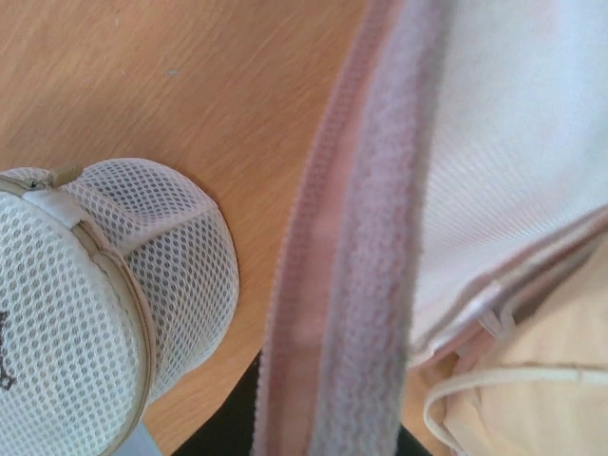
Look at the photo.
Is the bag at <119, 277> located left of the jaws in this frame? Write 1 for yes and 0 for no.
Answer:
1
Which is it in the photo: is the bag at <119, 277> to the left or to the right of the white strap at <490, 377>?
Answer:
left
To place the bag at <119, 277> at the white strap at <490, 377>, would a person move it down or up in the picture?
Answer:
down
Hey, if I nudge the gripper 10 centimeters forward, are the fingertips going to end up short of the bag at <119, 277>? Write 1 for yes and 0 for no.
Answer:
0
